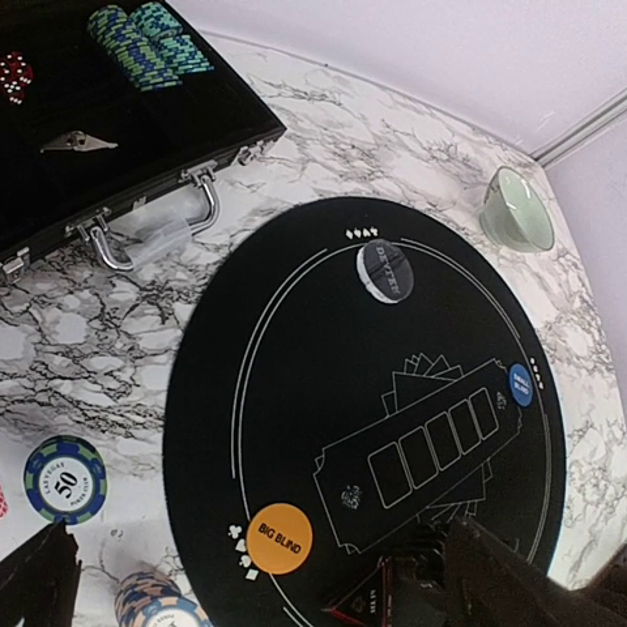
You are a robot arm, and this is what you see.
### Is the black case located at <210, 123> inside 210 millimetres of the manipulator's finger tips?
no

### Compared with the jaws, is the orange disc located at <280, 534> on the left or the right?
right

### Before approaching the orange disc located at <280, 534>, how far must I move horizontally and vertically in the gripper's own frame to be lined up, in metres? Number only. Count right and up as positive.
(0.015, -0.154)

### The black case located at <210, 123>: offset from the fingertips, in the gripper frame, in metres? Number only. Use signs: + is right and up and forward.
(-0.038, 0.095, 0.307)

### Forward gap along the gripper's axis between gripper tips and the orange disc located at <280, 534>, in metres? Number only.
0.125

